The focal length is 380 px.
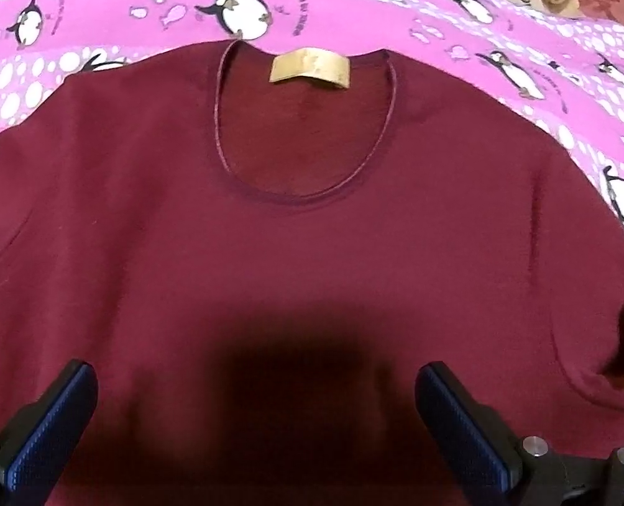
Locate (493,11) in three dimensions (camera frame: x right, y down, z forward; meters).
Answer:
(0.193, -0.239, 0.297)

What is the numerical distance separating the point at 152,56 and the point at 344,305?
195mm

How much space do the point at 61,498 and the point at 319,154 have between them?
208 mm

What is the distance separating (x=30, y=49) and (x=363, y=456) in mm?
361

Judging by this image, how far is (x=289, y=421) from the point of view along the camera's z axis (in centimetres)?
14.5

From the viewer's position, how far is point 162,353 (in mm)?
152

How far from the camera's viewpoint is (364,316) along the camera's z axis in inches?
6.58

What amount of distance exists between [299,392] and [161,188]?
124mm

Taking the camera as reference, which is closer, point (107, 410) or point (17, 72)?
point (107, 410)

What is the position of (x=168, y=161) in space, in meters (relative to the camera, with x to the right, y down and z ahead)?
(-0.078, -0.051, 0.195)

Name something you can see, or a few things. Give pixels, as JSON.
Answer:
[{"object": "penguin sheet", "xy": [481, 30]}]

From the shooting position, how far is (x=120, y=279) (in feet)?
0.545

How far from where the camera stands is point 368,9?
0.217m

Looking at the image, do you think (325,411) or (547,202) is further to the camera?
(547,202)

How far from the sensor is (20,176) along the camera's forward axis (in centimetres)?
18.6

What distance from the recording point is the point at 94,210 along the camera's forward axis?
0.179 meters

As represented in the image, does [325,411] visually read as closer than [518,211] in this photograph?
Yes

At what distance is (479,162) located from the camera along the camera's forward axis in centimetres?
19.1
